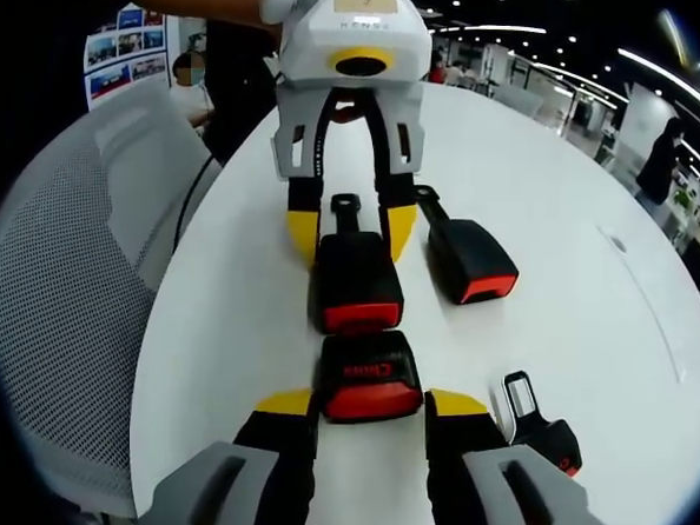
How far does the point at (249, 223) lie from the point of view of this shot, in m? 0.243 metres
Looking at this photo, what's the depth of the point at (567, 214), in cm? 27.3 centimetres
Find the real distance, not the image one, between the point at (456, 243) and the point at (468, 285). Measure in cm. 3.7 centimetres
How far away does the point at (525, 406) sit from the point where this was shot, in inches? 4.6 inches
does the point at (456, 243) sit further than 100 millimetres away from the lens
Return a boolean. True
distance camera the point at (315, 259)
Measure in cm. 19.0 centimetres
